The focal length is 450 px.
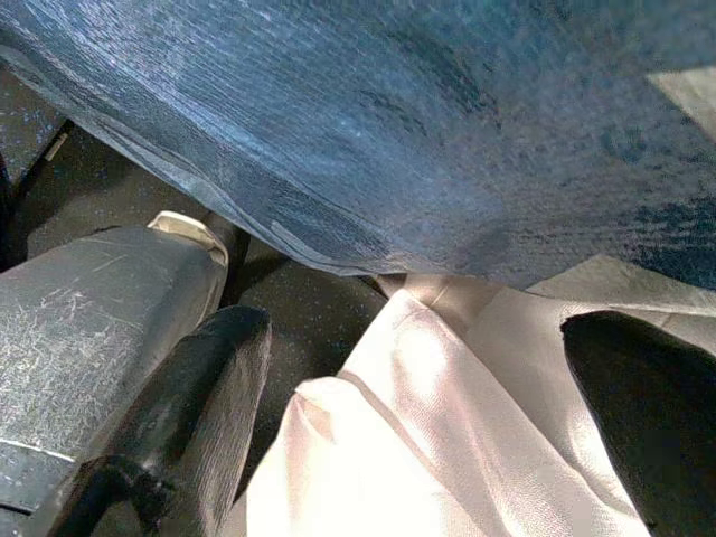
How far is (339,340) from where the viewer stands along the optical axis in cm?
61.3

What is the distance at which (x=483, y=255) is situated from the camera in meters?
0.11

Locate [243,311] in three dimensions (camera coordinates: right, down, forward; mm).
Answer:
(-22, 9, 89)

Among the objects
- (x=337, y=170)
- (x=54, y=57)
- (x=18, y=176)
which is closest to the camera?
(x=337, y=170)

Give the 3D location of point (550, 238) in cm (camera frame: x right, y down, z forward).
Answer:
(4.0, -0.5, 9.3)

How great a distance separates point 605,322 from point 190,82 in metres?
0.10

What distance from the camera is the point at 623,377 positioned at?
0.263ft

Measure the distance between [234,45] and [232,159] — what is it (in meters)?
0.06

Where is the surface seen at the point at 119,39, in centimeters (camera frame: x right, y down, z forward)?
(-5.5, -5.1, 10.4)

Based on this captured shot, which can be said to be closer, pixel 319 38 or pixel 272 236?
pixel 319 38

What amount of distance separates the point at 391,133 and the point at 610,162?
3.6 centimetres

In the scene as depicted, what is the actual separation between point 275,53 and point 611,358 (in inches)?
3.22

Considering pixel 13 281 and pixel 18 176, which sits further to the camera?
pixel 18 176

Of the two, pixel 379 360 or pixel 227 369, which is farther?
pixel 379 360

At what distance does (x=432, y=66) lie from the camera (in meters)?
0.07

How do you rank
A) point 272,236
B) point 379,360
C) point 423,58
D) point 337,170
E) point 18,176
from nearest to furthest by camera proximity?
point 423,58, point 337,170, point 272,236, point 379,360, point 18,176

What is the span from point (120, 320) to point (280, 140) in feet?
0.23

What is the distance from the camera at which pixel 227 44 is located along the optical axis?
83mm

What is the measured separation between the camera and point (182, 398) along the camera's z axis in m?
0.06

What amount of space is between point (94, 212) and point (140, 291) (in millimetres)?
444

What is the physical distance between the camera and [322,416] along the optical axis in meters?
0.29

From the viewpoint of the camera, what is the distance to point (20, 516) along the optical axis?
9.5 cm

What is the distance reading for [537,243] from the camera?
0.314 ft
